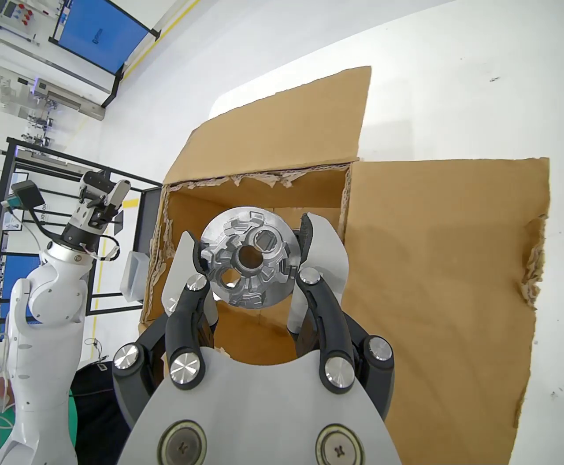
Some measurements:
Question: Report the depth value at the round grey metal disc seen at x=247, y=263. I need it in mm. Leave out the unit.
Answer: 120

Question: How do the spot at pixel x=317, y=223 and the spot at pixel x=435, y=195 compare, which is closer to the camera?
Answer: spot at pixel x=317, y=223

Question: Looking at this photo, what's the depth of the spot at pixel x=453, y=251, in mm? Leave out the unit.
Answer: 130

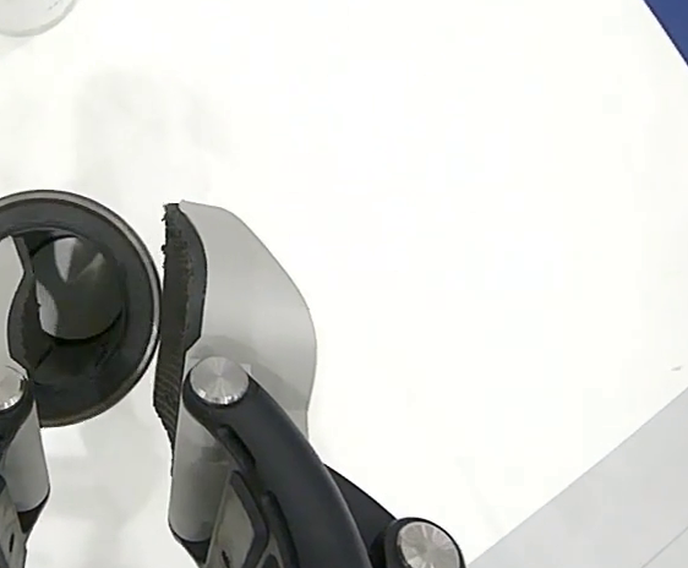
Question: Report the depth value at the spot at pixel x=426, y=389. I need it in mm. Leave out the unit.
Answer: 216

Question: How do the spot at pixel x=432, y=258 and the spot at pixel x=672, y=553 compare, which is closer to the camera?
Answer: spot at pixel x=432, y=258

Question: Looking at this photo, what's the depth of the spot at pixel x=460, y=498, in mm? Leave out the unit.
Answer: 222

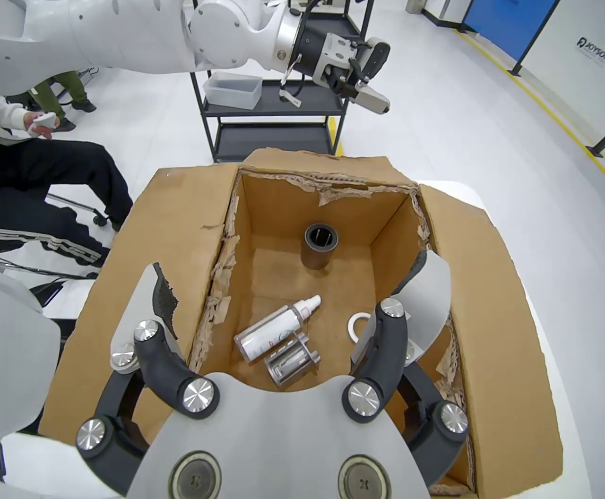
Question: Report the depth value at the white spray bottle seen at x=276, y=328. I need it in mm. Leave out the unit.
Answer: 310

Question: How do the spot at pixel x=233, y=242 and the spot at pixel x=291, y=299 compare, which is closer to the camera?
Answer: spot at pixel x=233, y=242

Question: Looking at this photo, what's the depth of the spot at pixel x=116, y=279, in mm? Leave out the unit.
Answer: 221

